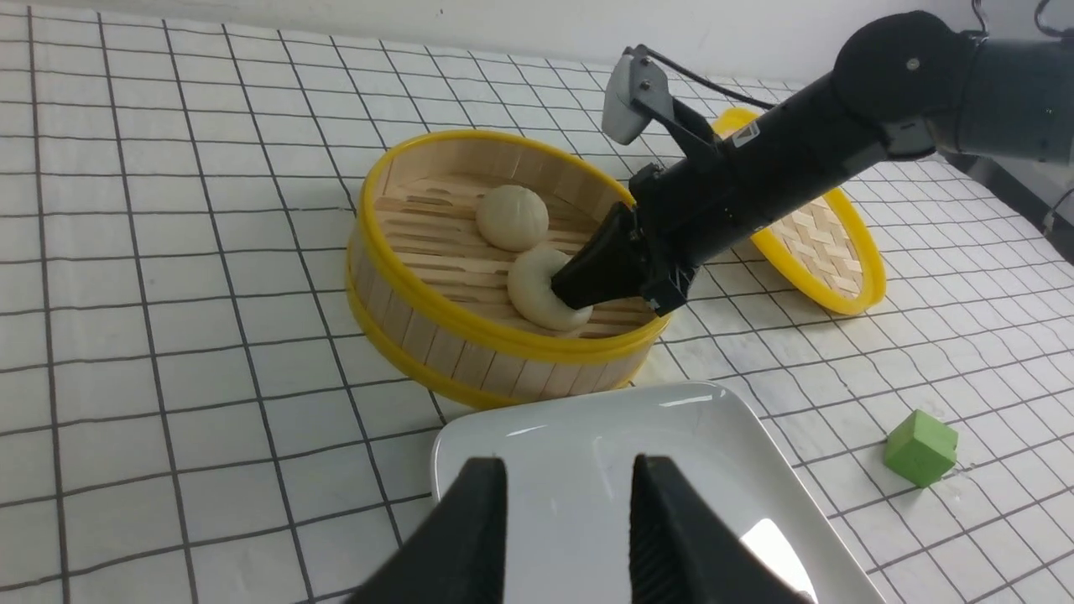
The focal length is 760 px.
**Question:** The round cream dough bun at (513, 212) less wide than 0.099 m? True or false?
**Answer:** true

**Question:** How do the basket at (441, 321) and the round cream dough bun at (513, 212) compare, which is closer to the camera? Reply in plain English.
**Answer:** The basket is closest.

